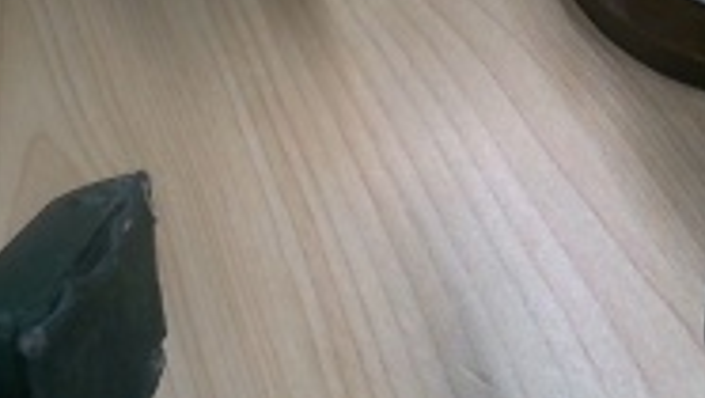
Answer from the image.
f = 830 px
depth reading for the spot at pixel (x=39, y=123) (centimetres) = 22.1
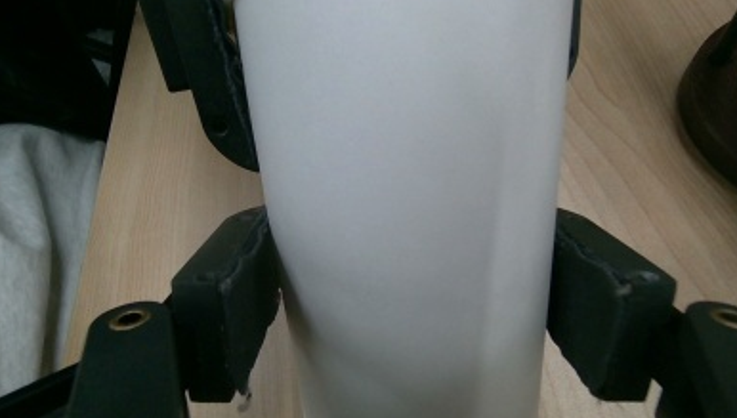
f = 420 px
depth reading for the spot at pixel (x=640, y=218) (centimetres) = 15.7
